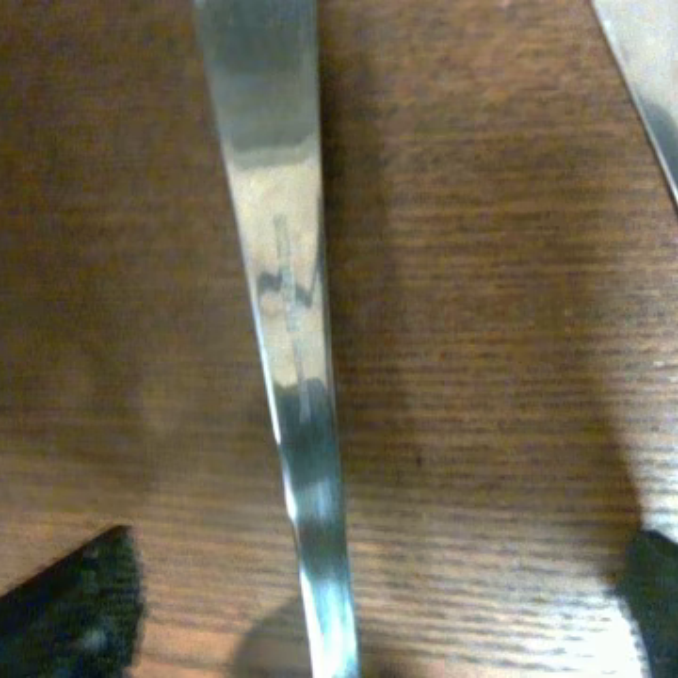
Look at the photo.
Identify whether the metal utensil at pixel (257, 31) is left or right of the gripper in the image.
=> Looks like left.
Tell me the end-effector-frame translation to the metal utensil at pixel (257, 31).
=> You'd move 1.9 cm to the left, 7.5 cm up and 3.2 cm forward.
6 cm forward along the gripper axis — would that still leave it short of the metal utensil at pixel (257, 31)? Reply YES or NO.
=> NO
